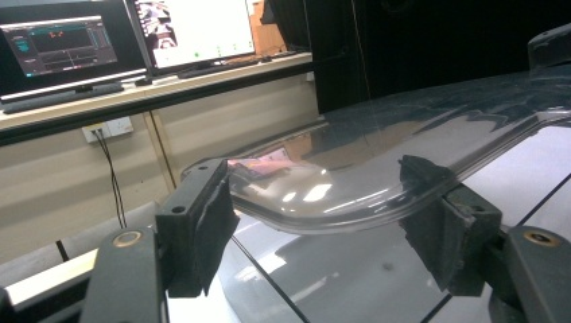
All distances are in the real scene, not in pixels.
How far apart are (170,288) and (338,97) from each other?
4.631 ft

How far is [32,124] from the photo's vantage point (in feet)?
2.50

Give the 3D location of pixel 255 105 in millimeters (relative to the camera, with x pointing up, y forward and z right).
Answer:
(300, 1558, -164)

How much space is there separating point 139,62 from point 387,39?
1218 mm

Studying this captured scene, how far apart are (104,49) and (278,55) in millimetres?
923

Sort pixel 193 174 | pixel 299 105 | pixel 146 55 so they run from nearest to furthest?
pixel 193 174 → pixel 146 55 → pixel 299 105

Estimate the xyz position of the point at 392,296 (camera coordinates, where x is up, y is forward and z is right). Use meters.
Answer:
(-0.094, 0.203, 0.074)

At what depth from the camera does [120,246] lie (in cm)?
6.7

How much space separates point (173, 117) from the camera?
4.357ft

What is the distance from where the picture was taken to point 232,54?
169.4cm

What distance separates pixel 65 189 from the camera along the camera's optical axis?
3.680ft

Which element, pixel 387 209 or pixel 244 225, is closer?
pixel 387 209

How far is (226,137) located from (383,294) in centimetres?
137.8

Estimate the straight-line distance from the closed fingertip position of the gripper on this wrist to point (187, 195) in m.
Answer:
0.05

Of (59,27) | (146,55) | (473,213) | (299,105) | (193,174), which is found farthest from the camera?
(299,105)

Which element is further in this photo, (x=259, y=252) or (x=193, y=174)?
(x=259, y=252)

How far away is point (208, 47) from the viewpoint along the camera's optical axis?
161.3cm

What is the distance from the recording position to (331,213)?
88 mm

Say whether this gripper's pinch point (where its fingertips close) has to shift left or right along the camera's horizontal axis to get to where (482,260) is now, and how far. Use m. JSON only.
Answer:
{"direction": "right", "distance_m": 0.037}

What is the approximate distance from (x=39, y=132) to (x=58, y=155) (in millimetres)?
367

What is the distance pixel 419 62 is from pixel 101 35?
1.46 metres

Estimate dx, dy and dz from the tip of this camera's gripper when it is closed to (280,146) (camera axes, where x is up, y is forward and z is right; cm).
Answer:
(1.8, 8.8, -1.3)

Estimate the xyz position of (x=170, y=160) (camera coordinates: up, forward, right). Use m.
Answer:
(0.006, 1.366, -0.541)

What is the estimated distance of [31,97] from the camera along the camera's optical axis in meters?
1.28

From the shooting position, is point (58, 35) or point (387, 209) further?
point (58, 35)

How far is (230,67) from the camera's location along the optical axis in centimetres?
156.2

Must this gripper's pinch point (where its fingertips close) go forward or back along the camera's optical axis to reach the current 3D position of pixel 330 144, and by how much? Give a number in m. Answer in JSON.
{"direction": "forward", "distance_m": 0.078}
